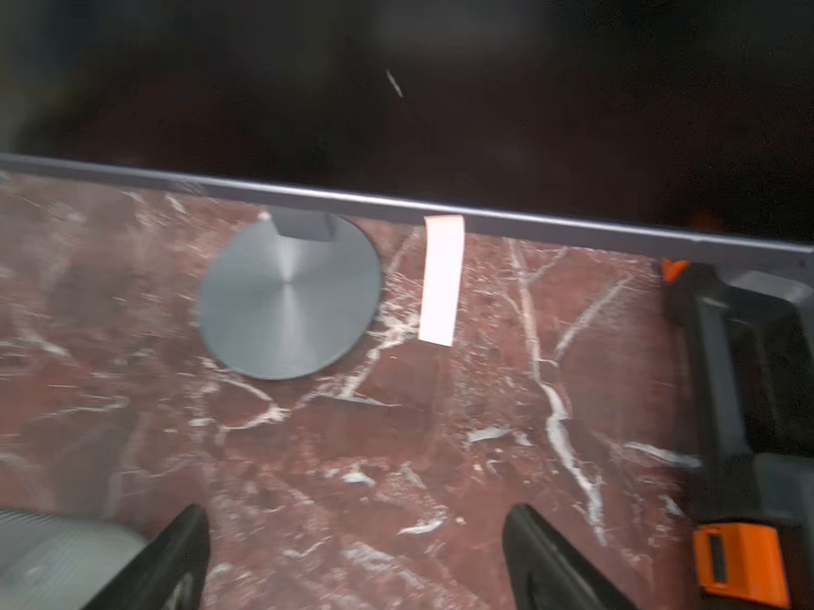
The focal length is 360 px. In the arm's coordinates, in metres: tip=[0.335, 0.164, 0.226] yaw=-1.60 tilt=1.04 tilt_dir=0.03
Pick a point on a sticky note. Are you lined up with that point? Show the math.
Sticky note: pixel (442, 280)
Going straight down, the gripper lands at: (386, 550)
Error right in the picture ≈ 0.042 m
Error up in the picture ≈ 0.116 m
Picture right, in the arm's axes = (cos(yaw), sin(yaw)) = (cos(-1.60), sin(-1.60)) = (-0.029, -1.000)
Picture up, in the arm's axes = (-sin(yaw), cos(yaw)) = (1.000, -0.029)
Move = error right · picture right + error up · picture up = 0.042 · (-0.029, -1.000) + 0.116 · (1.000, -0.029) = (0.115, -0.045) m
Target = tip + move = (0.335, 0.164) + (0.115, -0.045) = (0.450, 0.119) m
Distance to move = √(0.115² + (-0.045)²) = 0.123 m
Lined up (within 0.02 m)? 0.123 ≥ 0.02, so no
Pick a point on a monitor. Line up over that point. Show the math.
Monitor: pixel (406, 112)
Going straight down, the gripper lands at: (386, 550)
Error right in the picture ≈ 0.022 m
Error up in the picture ≈ 0.133 m
Picture right, in the arm's axes = (cos(yaw), sin(yaw)) = (cos(-1.60), sin(-1.60)) = (-0.029, -1.000)
Picture up, in the arm's axes = (-sin(yaw), cos(yaw)) = (1.000, -0.029)
Move = error right · picture right + error up · picture up = 0.022 · (-0.029, -1.000) + 0.133 · (1.000, -0.029) = (0.132, -0.026) m
Target = tip + move = (0.335, 0.164) + (0.132, -0.026) = (0.467, 0.138) m
Distance to move = √(0.132² + (-0.026)²) = 0.135 m
Lined up to begin with (within 0.02 m)? 0.135 ≥ 0.02, so no
